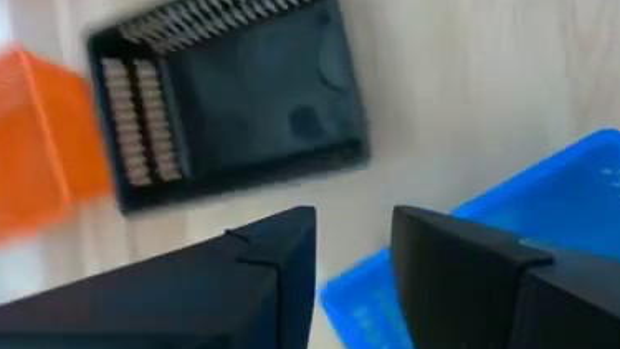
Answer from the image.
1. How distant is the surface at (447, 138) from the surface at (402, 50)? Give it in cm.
5.9 centimetres.
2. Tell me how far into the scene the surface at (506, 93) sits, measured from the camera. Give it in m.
0.297 metres.
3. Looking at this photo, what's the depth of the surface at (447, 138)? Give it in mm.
311 millimetres.
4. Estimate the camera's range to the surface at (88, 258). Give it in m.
0.415 metres.
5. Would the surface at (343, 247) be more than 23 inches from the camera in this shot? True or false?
False.
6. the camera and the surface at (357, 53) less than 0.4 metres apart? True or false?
True.
